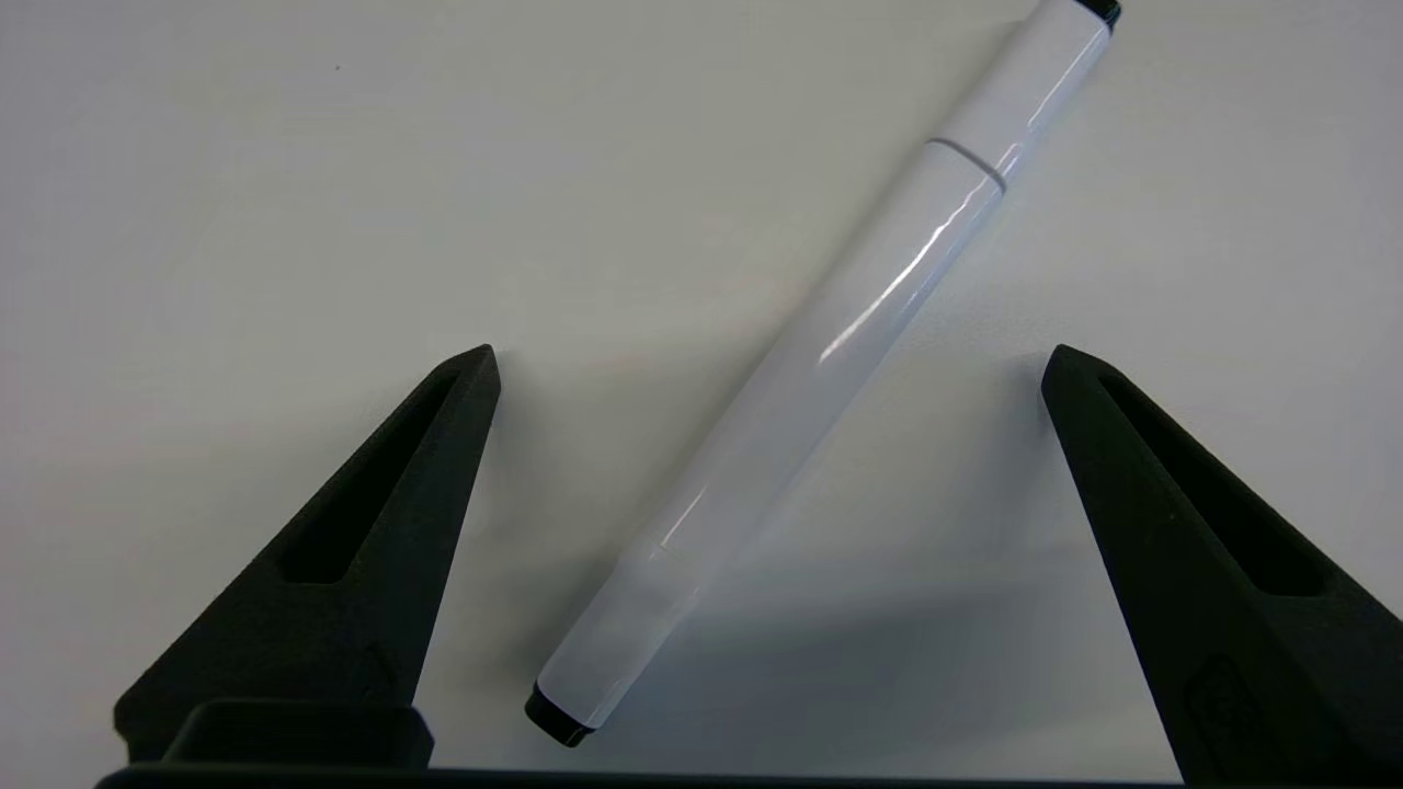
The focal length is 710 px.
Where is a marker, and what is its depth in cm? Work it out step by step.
Location: (835, 341)
Endpoints: (783, 332), (858, 387)
Apparent size = sqrt((858 - 783)^2 + (387 - 332)^2) = 93 px
Actual size ≈ 1.6 cm
Depth = focal length * actual size / apparent size = 710 * 1.6 / 93 = 12.2 cm
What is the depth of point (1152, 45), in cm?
12.5
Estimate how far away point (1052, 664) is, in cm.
11.9
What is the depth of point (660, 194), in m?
0.129
